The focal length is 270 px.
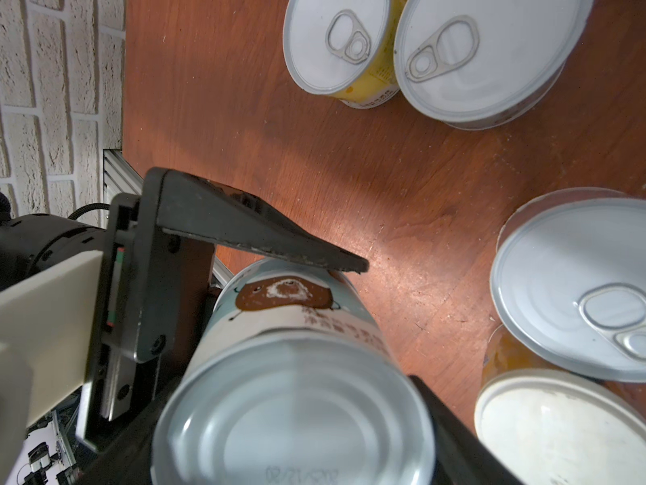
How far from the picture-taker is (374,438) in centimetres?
7.3

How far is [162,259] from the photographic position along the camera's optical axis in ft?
0.322

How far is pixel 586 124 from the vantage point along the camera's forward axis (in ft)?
0.546

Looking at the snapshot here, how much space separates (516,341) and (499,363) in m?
0.018

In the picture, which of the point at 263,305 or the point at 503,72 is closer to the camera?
the point at 263,305

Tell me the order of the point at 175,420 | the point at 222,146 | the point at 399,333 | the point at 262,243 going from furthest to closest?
the point at 222,146, the point at 399,333, the point at 262,243, the point at 175,420

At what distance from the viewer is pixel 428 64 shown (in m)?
0.145

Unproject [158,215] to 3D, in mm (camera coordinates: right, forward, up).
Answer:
(-59, 91, 9)

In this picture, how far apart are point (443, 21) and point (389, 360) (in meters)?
0.153

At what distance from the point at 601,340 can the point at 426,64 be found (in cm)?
14.4

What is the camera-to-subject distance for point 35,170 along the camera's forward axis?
453 mm

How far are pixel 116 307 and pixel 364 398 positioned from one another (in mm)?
94

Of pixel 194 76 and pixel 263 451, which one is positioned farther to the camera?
pixel 194 76

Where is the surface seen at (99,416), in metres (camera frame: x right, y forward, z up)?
(-0.092, 0.104, -0.067)

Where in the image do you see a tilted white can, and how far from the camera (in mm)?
[290, 336], 64 mm

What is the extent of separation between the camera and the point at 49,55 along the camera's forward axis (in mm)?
396

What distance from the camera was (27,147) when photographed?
428mm

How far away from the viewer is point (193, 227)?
0.093m
